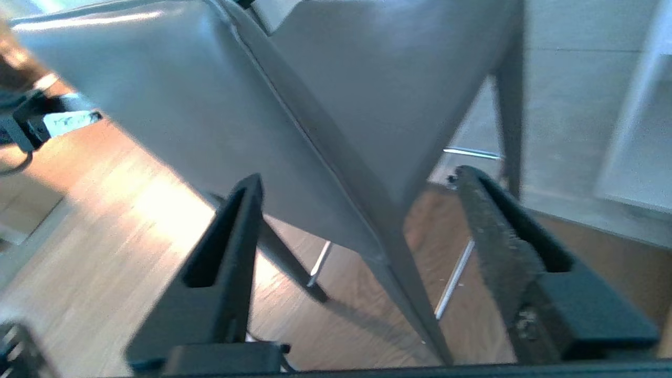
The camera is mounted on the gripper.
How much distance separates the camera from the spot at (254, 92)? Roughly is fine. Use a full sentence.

From the viewpoint of this photo, the spot at (254, 92) is 205 millimetres away.

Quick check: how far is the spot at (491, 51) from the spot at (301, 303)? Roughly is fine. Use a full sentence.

From the spot at (491, 51) to the spot at (301, 303) it is 729 millimetres.

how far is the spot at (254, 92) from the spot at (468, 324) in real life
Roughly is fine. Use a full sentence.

The 3D distance between the spot at (468, 324) and the spot at (254, 92) comes to 665 millimetres.

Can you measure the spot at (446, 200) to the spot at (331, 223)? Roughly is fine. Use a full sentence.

The straight-line distance between the spot at (446, 200) and the spot at (331, 223) is 625 millimetres.

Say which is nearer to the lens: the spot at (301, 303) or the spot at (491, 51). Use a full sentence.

Of the two, the spot at (301, 303) and the spot at (491, 51), the one nearest the camera is the spot at (491, 51).

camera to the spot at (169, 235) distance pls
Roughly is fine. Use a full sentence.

The spot at (169, 235) appears at a camera distance of 1250 millimetres.

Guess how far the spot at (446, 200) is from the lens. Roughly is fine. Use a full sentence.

The estimated depth of the spot at (446, 200) from the camera is 874 millimetres.

